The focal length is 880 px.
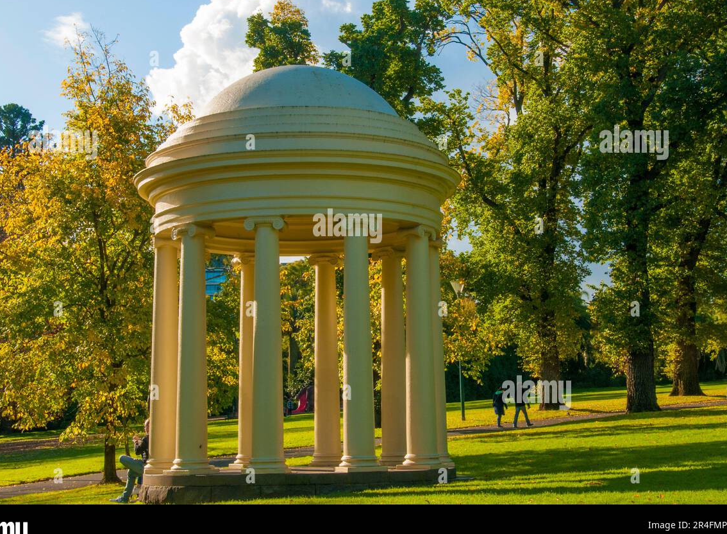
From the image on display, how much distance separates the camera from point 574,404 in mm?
57905

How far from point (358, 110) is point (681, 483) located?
40.7 ft

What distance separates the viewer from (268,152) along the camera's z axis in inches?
871

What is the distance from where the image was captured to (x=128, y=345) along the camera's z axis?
32.0 m

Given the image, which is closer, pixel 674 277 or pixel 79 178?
pixel 79 178

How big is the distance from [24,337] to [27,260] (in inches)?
129

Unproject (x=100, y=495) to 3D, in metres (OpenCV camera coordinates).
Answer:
(-8.85, 7.66, 29.50)

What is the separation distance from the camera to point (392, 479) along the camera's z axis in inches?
879

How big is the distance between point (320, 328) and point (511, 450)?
35.5 ft

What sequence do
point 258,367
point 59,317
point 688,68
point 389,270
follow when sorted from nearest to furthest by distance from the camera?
point 258,367 → point 389,270 → point 59,317 → point 688,68

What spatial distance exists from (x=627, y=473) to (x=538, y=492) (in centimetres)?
524

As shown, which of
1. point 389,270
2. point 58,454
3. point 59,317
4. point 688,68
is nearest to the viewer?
point 389,270

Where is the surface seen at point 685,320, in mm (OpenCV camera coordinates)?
(19140, 3184, 52776)

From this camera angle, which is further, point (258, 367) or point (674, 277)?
point (674, 277)

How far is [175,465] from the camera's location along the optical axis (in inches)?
908

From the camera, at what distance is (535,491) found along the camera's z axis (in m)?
20.5

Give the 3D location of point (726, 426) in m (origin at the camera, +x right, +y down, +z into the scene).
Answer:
(14.44, 6.33, 35.32)

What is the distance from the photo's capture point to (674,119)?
138 ft

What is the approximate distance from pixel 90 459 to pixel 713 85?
39077mm

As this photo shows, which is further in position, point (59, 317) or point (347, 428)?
point (59, 317)

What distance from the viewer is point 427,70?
4642 cm

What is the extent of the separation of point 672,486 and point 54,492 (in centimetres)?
2250

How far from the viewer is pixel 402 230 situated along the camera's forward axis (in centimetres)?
2484
